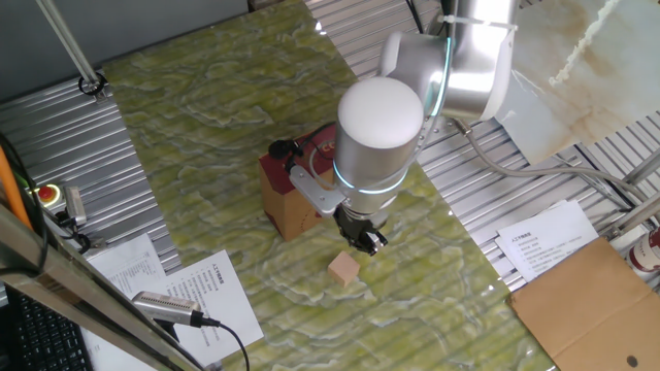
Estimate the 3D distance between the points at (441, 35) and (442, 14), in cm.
4.1
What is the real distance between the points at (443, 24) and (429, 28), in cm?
5.6
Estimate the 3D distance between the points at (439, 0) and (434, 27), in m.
0.080
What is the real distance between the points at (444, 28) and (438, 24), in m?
0.021
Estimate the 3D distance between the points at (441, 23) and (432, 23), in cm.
4.1
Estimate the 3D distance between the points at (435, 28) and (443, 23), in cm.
2.9
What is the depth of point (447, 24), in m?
0.976
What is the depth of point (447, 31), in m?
0.986
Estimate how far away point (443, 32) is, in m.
0.993
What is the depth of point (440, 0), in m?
0.935
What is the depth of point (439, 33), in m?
1.002
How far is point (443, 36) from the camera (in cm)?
99.8
